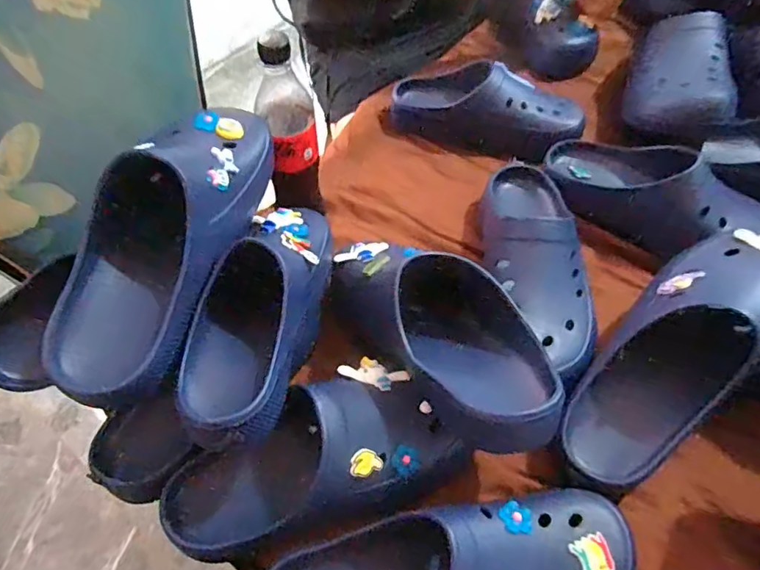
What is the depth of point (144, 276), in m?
0.390
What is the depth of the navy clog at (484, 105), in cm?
71.2
